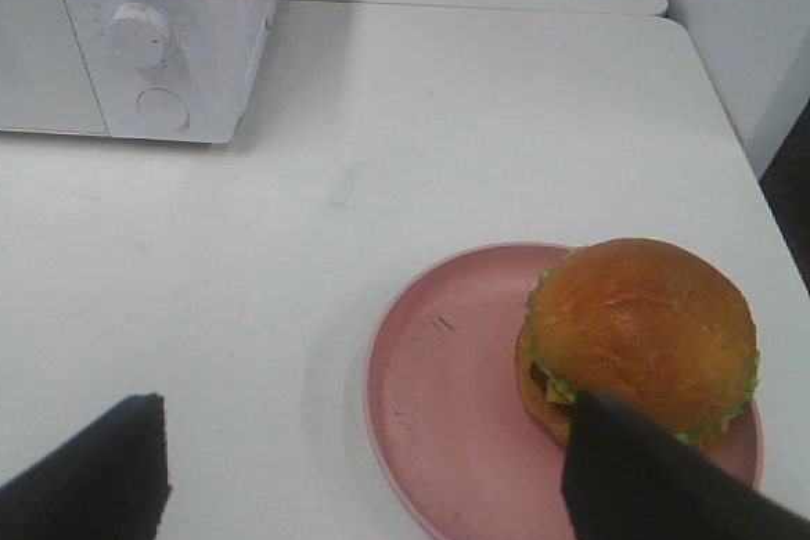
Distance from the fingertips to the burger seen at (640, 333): 22.8 centimeters.
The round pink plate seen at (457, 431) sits 27.8 centimeters from the gripper's fingertips.
